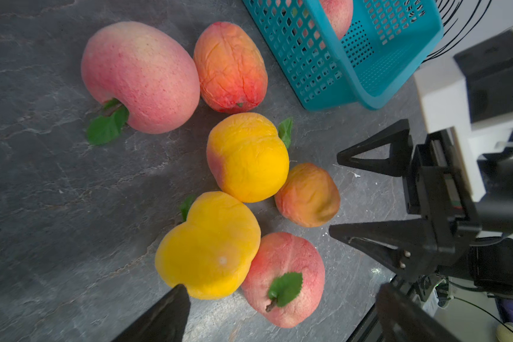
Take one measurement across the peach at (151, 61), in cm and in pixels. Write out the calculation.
Actual size ≈ 5.7 cm
Opposite edges: (121, 102), (170, 37)
Size in the image = √((170 − 121)² + (102 − 37)²) = 81 px
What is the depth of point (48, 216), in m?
0.14
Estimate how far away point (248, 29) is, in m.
0.26
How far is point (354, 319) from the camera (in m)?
0.29
